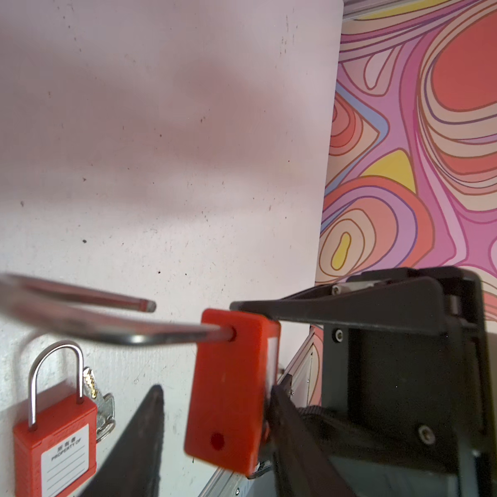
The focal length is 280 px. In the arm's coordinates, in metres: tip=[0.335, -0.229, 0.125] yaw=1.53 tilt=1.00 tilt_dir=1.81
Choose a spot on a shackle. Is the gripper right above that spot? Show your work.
Shackle: pixel (42, 356)
Spot straight below the gripper: (42, 314)
Gap right in the picture: about -0.007 m
Gap up in the picture: about -0.016 m
Picture right, in the arm's axes = (cos(yaw), sin(yaw)) = (cos(1.53), sin(1.53)) = (0.041, 0.999)
Picture up, in the arm's axes = (-sin(yaw), cos(yaw)) = (-0.999, 0.041)
Move = gap right * picture right + gap up * picture up = -0.007 * (0.041, 0.999) + (-0.016) * (-0.999, 0.041) = (0.016, -0.008) m
New position = tip + move = (0.335, -0.229) + (0.016, -0.008) = (0.351, -0.237) m
Distance to move = sqrt(0.016^2 + (-0.008)^2) = 0.018 m
Lined up (within 0.02 m)? 0.018 < 0.02, so yes
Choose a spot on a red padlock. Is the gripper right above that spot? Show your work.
Red padlock: pixel (56, 444)
Spot straight below the gripper: (42, 314)
Gap right in the picture: about -0.010 m, ignoring height (the point only appears right of the landing spot because of the viewpoint)
Gap up in the picture: about -0.062 m
Picture right, in the arm's axes = (cos(yaw), sin(yaw)) = (cos(1.53), sin(1.53)) = (0.041, 0.999)
Picture up, in the arm's axes = (-sin(yaw), cos(yaw)) = (-0.999, 0.041)
Move = gap right * picture right + gap up * picture up = -0.010 * (0.041, 0.999) + (-0.062) * (-0.999, 0.041) = (0.062, -0.013) m
New position = tip + move = (0.335, -0.229) + (0.062, -0.013) = (0.397, -0.242) m
Distance to move = sqrt(0.062^2 + (-0.013)^2) = 0.063 m
Lined up (within 0.02 m)? 0.063 >= 0.02, so no
